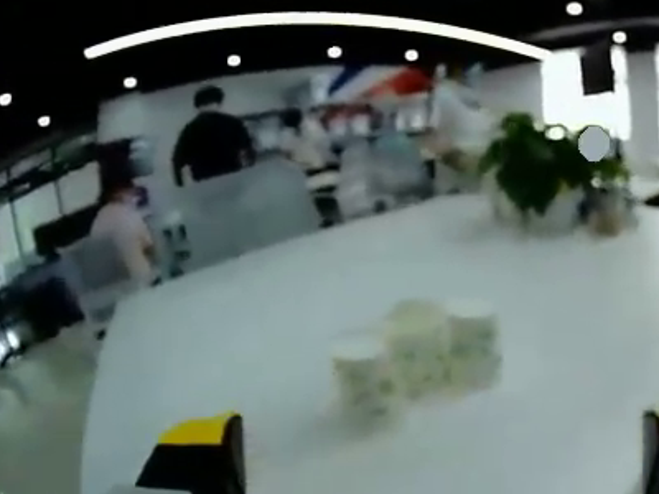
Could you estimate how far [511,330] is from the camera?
402 millimetres

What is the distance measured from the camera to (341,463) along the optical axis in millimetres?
273

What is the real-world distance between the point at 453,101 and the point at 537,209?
939 millimetres

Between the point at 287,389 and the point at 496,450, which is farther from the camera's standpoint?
the point at 287,389

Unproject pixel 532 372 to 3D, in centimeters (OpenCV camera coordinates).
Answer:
(21.3, 13.8, 31.5)

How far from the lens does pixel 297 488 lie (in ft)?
0.838

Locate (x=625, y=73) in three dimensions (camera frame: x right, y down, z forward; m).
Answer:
(4.108, -2.793, 3.381)

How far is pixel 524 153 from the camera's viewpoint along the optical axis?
2.292ft

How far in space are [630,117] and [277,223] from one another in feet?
17.601

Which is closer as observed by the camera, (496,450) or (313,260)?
(496,450)

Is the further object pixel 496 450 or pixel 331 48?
pixel 331 48

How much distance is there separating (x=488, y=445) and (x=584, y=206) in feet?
2.440

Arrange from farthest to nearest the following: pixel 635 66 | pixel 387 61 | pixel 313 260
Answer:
pixel 387 61, pixel 635 66, pixel 313 260

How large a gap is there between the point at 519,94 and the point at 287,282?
5967 mm

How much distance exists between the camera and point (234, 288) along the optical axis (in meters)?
0.797

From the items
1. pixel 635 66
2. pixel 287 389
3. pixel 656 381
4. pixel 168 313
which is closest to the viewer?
pixel 656 381

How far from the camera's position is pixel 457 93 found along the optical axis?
146.0cm

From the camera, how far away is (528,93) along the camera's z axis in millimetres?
4848

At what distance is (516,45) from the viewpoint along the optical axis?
4262mm

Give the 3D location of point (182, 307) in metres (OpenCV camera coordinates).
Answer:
(-0.351, 0.128, 0.760)

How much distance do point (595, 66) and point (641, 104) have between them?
3439 millimetres

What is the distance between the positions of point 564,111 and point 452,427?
6.067 meters

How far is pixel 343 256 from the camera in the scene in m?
0.868
